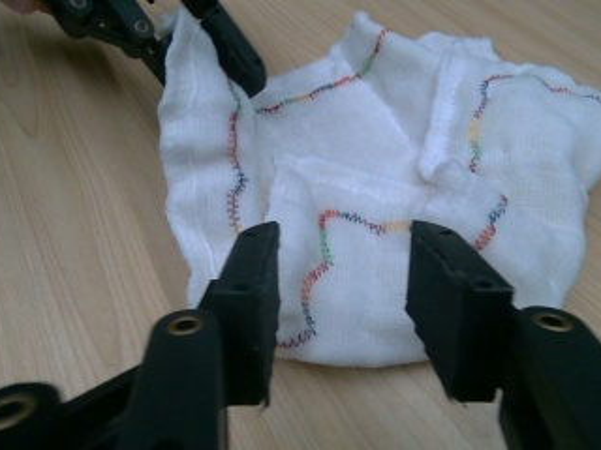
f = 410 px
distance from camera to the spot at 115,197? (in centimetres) 20.0 cm
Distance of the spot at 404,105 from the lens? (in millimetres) 233 mm
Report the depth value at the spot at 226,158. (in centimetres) 16.6 cm
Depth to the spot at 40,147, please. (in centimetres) 21.7 cm
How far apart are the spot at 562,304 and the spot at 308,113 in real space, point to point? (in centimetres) 16.0 cm
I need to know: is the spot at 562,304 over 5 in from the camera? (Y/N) Y
